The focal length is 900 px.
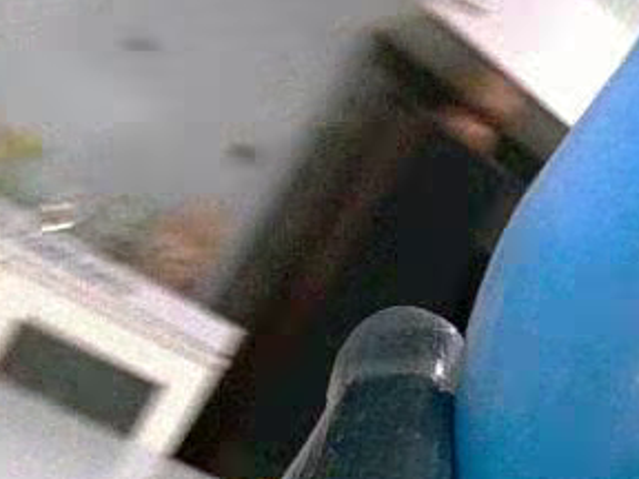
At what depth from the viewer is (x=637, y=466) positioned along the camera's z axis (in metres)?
0.064

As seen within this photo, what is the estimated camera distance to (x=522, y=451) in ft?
0.215

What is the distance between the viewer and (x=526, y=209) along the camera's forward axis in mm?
71

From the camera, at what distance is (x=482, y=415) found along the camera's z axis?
0.068 m

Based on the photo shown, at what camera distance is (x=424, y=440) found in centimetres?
6.6

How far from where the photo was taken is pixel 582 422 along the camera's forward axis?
0.064m

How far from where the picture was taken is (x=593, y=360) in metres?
0.063

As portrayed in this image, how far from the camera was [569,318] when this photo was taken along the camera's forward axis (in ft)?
0.205

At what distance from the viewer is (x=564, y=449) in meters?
0.064
